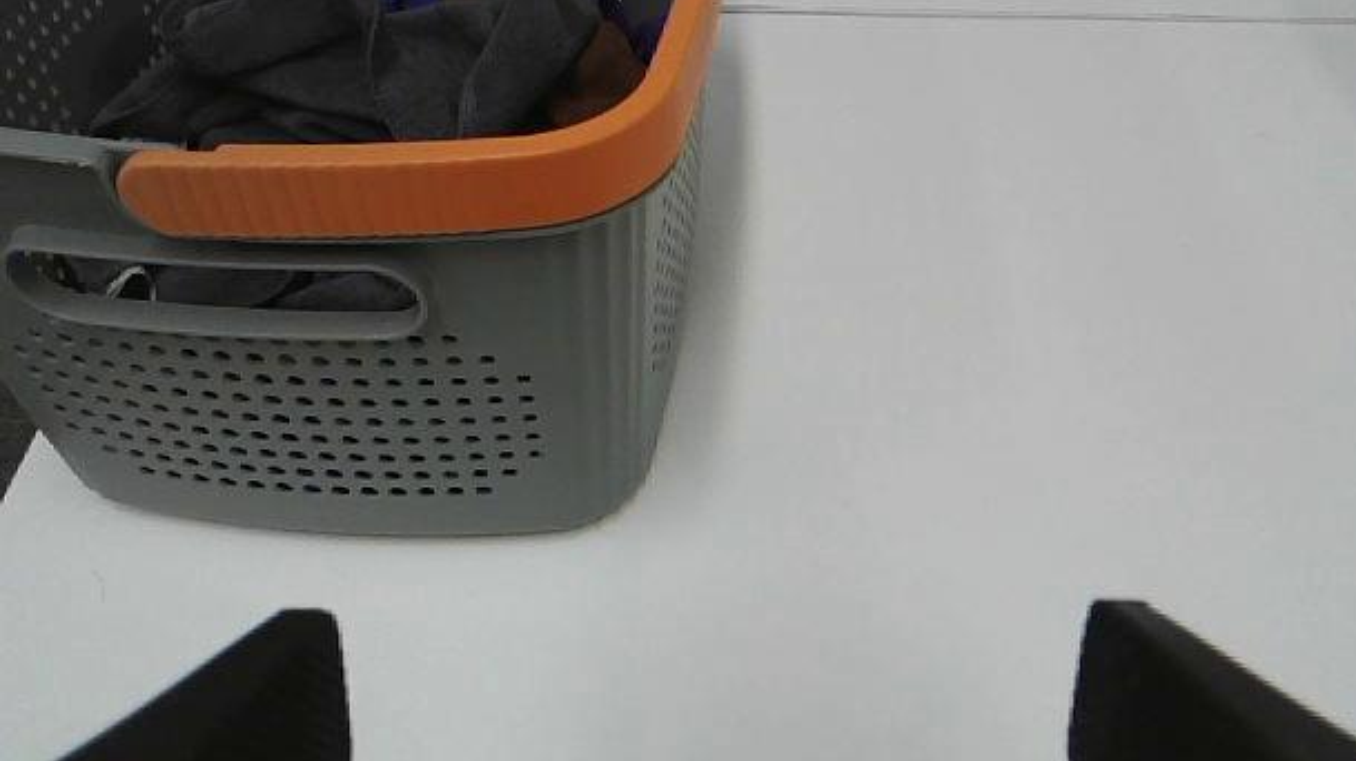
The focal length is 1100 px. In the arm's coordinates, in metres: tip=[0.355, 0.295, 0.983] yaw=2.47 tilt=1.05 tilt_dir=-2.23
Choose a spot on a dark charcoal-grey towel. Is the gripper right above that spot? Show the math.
Dark charcoal-grey towel: pixel (337, 47)
Where the gripper would land: below the image
Gap right in the image ~ -0.157 m
Gap up in the image ~ 0.361 m
Image right, in the arm's axes = (cos(yaw), sin(yaw)) = (cos(2.47), sin(2.47)) = (-0.783, 0.622)
Image up, in the arm's axes = (-sin(yaw), cos(yaw)) = (-0.622, -0.783)
Move = gap right * image right + gap up * image up = -0.157 * (-0.783, 0.622) + 0.361 * (-0.622, -0.783) = (-0.102, -0.380) m
New position = tip + move = (0.355, 0.295) + (-0.102, -0.380) = (0.253, -0.085) m
Distance to move = sqrt((-0.102)**2 + (-0.380)**2) = 0.393 m
Lined up (within 0.02 m)? 0.393 >= 0.02, so no
